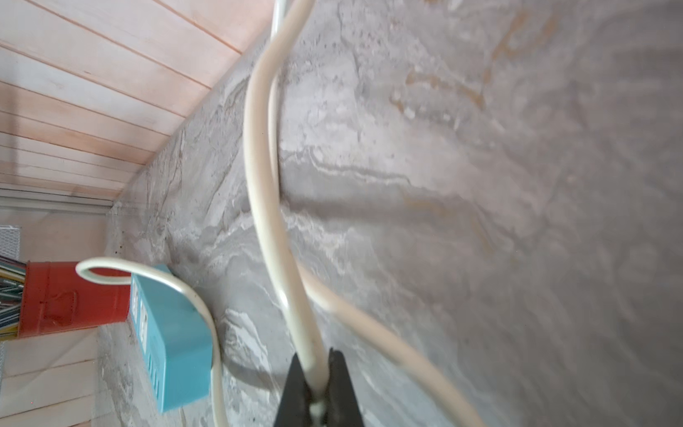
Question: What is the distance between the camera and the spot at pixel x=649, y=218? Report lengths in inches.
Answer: Maybe 3.0 inches.

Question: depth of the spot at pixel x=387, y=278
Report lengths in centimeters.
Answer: 12.3 centimeters or so.

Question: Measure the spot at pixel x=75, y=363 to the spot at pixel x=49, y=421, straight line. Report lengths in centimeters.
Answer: It's about 10.2 centimeters.

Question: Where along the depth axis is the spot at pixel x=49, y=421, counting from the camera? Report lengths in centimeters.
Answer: Looks like 53.5 centimeters.

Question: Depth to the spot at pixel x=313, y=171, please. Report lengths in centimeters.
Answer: Around 15.9 centimeters.

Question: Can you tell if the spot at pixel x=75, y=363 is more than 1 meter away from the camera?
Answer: no

